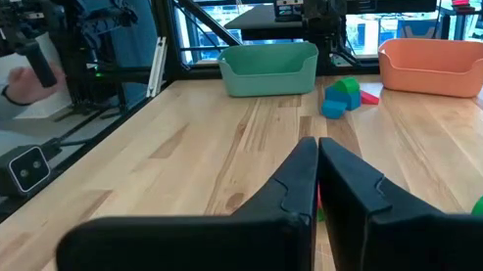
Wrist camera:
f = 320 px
Since the teal tray at (276, 60) won't move, the red block at (367, 99) must go to the left in the image to meet it.
Going from the teal tray at (276, 60) to the green block at (346, 85) in camera left/right, up/down and forward/back terms: 12.8 centimeters to the right, 6.4 centimeters down and 18.0 centimeters back.
